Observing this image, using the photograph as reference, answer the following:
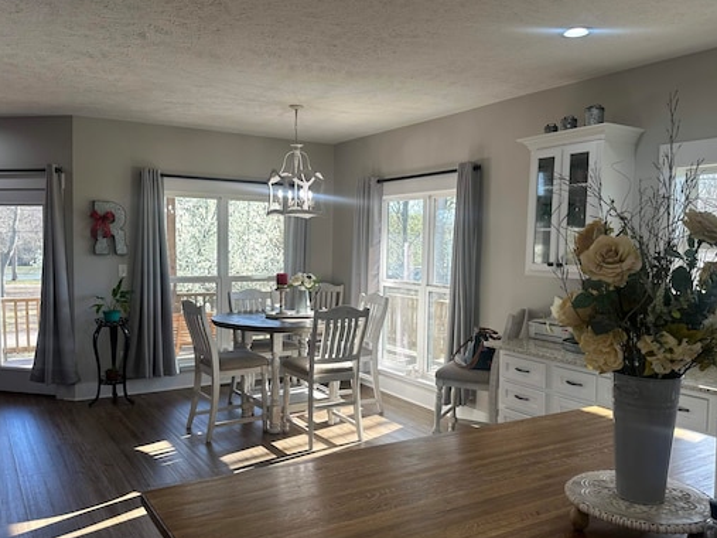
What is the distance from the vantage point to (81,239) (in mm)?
5692

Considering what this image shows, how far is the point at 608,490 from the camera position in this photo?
1338mm

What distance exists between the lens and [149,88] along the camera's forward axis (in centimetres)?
460

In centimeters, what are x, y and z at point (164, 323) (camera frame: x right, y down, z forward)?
(-191, 54, 595)

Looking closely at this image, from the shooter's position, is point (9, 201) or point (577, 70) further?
point (9, 201)

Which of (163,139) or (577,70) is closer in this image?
(577,70)

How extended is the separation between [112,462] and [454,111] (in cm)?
384

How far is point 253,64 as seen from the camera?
3922mm

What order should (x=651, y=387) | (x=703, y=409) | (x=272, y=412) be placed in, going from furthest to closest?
(x=272, y=412) → (x=703, y=409) → (x=651, y=387)

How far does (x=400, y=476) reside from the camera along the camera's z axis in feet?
5.08

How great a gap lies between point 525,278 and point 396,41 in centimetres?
209

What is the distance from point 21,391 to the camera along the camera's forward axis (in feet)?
19.4

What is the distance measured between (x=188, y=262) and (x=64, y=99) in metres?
1.97

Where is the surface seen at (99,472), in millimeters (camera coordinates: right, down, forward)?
(-1695, 1330, 3938)

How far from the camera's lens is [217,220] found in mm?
6460

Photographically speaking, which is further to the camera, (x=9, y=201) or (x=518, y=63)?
(x=9, y=201)

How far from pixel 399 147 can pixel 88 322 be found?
11.3 feet

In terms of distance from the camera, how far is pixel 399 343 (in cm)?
622

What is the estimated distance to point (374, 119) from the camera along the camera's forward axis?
5.65 m

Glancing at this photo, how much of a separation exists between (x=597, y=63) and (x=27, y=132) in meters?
4.99

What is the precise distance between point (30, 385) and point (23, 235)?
1.46 metres

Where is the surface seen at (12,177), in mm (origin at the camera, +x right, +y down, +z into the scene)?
(-3301, -867, 5798)

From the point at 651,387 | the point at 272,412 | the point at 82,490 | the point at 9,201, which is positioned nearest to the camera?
the point at 651,387
